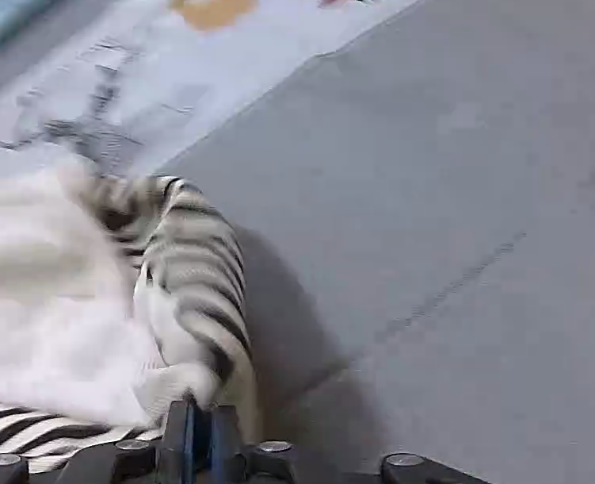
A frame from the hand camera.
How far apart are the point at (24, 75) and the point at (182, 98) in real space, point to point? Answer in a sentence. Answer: The distance from the point at (24, 75) to the point at (182, 98) is 0.297 m.
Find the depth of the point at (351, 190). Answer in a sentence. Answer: The camera's distance to the point at (351, 190) comes out to 0.331 m.
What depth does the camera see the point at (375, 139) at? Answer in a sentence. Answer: Looking through the camera, the point at (375, 139) is about 0.346 m away.
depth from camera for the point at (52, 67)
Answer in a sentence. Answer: The estimated depth of the point at (52, 67) from the camera is 0.601 m.
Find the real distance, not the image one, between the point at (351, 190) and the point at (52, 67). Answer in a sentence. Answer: The real-world distance between the point at (351, 190) and the point at (52, 67) is approximately 0.435 m.
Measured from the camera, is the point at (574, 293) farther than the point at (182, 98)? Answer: No.
